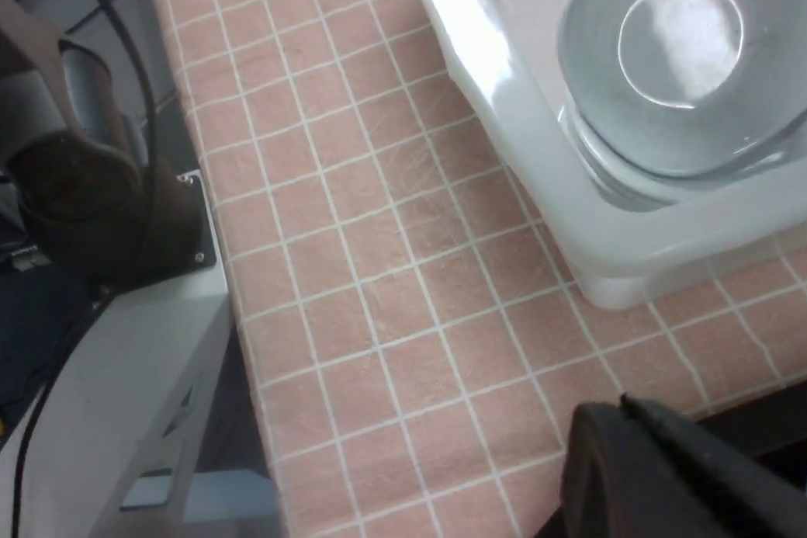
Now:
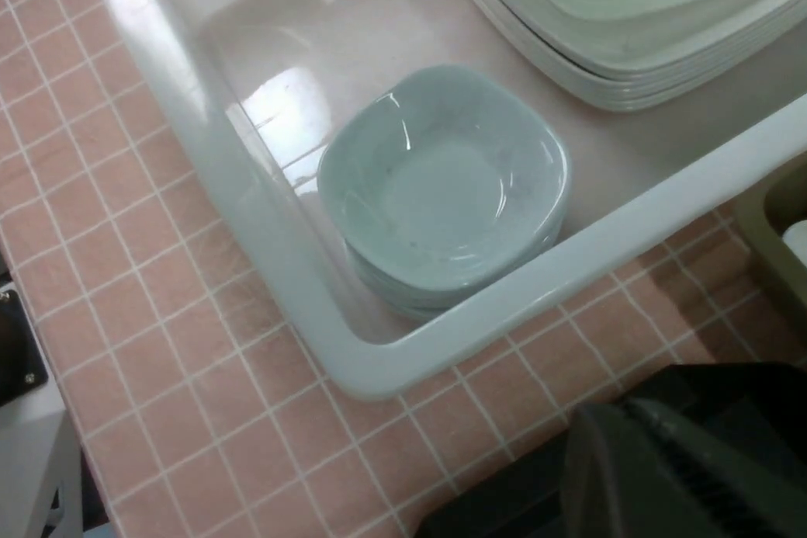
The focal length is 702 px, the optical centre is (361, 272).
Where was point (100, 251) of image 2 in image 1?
[289, 150]
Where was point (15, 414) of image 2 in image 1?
[179, 289]
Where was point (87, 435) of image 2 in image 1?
[247, 317]
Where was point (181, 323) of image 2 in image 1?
[360, 228]
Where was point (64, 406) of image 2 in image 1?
[228, 289]
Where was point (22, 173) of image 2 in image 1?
[225, 72]
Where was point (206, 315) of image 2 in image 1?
[385, 225]
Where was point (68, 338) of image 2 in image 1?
[243, 225]
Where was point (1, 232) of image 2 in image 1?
[196, 121]
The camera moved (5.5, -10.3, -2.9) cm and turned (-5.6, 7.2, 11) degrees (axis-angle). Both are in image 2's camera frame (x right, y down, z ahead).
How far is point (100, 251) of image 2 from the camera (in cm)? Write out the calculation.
Match in image 1: (289, 150)
Lens distortion: small
Corrected for the turn = (289, 150) rotated by (5.6, -7.2, -11) degrees = (166, 100)
Shift in y = 100 - 251 = -151 px
Pixels from centre = 100 - 272 = -172 px
Depth = (focal length * move down - pixels from centre * move ahead) / shift = (702 * (-10.3) - (-172) * (-2.9)) / (-151) = (-7230.6 - 498.8) / (-151) = -7729.4 / (-151) = 51.2 cm
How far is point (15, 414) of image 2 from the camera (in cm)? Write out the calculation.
Match in image 1: (179, 289)
Lens distortion: small
Corrected for the turn = (179, 289) rotated by (5.6, -7.2, -11) degrees = (82, 265)
Shift in y = 265 - 414 = -149 px
Pixels from centre = 265 - 272 = -7 px
Depth = (focal length * move down - pixels from centre * move ahead) / shift = (702 * (-10.3) - (-7) * (-2.9)) / (-149) = (-7230.6 - 20.3) / (-149) = -7250.9 / (-149) = 48.7 cm
